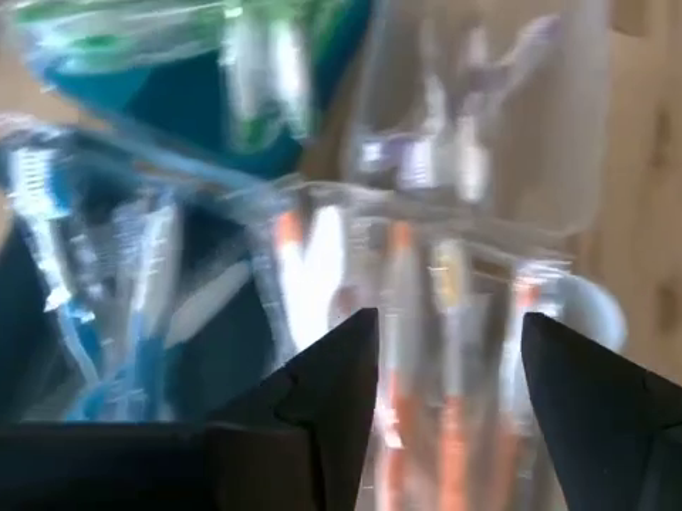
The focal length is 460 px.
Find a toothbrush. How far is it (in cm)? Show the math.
Location: (43, 198)
Edge pixels: (27, 148), (100, 369)
Apparent size = sqrt((100 - 27)**2 + (369 - 148)**2) = 233 px
Real size ~ 9.6 cm
Distance from the camera = focal length * real size / apparent size = 460 * 9.6 / 233 = 19.0 cm
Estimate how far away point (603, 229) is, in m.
0.298
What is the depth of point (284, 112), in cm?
22.3
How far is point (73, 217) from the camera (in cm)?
19.5
